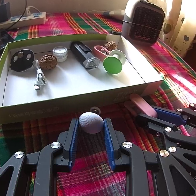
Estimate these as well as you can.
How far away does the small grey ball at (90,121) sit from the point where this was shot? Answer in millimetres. It's roughly 111 millimetres from the lens.
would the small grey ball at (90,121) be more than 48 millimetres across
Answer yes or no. no
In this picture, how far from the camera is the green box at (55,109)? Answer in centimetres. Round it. 13 centimetres, roughly.
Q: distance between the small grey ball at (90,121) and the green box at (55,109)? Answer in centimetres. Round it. Close to 4 centimetres.
